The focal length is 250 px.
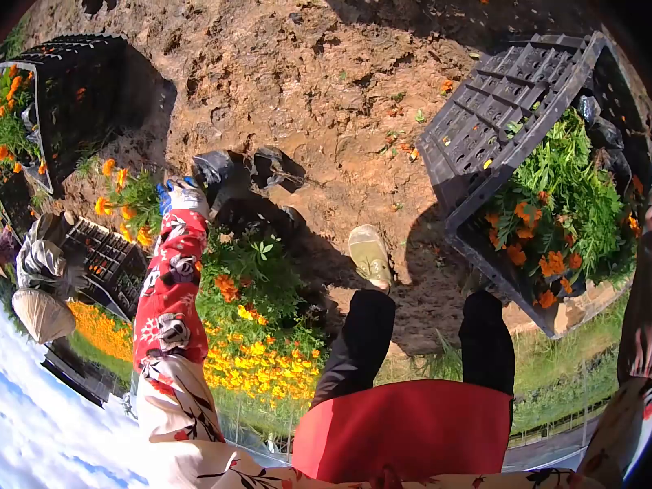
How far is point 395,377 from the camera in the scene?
106.3cm

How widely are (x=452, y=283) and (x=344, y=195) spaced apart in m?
0.42

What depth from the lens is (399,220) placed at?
22.34 inches

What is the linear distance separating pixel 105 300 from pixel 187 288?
3.582 feet

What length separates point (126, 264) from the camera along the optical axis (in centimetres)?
78.1

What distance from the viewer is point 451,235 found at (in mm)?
245

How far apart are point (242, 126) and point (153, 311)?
0.40 meters

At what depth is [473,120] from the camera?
0.915 ft

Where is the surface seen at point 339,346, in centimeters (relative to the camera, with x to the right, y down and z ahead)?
(3.4, 22.8, 53.1)

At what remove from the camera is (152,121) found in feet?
1.49

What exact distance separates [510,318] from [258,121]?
1.02 m

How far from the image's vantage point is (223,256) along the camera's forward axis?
19.88 inches

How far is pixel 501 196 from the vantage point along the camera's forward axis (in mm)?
234

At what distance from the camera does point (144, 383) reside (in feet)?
0.58

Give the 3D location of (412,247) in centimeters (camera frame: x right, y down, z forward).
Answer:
(22.1, 0.5, 61.3)

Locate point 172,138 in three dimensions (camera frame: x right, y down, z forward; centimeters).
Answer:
(-36.2, -26.3, 48.2)

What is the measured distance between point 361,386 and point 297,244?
0.37 m

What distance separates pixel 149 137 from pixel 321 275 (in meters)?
0.64
